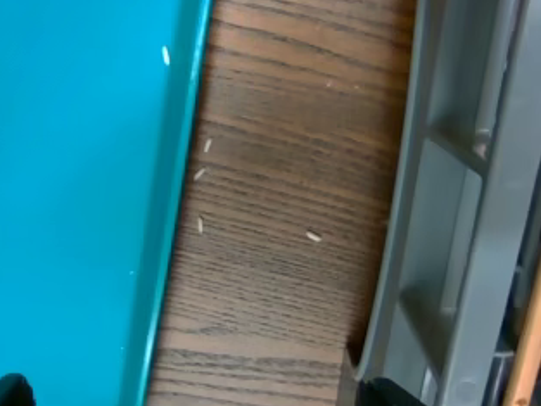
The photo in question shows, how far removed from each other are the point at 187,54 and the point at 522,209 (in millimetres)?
128

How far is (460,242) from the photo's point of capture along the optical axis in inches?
6.38

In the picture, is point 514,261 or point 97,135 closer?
point 514,261

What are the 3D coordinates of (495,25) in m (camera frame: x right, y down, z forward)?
(0.050, -0.040, 0.134)

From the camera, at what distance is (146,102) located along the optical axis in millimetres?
218

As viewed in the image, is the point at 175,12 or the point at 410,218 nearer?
the point at 410,218

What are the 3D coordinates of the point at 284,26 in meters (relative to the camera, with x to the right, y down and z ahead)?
(0.004, -0.066, 0.211)

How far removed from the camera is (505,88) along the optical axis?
121 mm

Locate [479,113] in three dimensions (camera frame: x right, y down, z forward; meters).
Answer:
(0.048, -0.021, 0.139)

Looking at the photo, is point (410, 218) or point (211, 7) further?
point (211, 7)

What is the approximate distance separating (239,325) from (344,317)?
1.79 inches

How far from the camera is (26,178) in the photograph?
229 millimetres

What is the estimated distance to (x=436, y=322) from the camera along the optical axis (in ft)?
0.53

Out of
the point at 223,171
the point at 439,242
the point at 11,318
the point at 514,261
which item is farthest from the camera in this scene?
the point at 11,318

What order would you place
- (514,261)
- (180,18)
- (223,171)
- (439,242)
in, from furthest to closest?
(223,171), (180,18), (439,242), (514,261)

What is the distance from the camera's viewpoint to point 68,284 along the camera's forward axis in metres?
0.24

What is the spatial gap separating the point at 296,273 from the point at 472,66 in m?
0.12

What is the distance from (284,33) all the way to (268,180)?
0.187 ft

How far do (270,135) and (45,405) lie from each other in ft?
0.56

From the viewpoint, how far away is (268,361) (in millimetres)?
253

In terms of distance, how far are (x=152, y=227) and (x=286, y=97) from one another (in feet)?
0.24

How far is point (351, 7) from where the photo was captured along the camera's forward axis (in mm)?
209

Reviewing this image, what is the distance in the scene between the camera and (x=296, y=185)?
0.751 ft
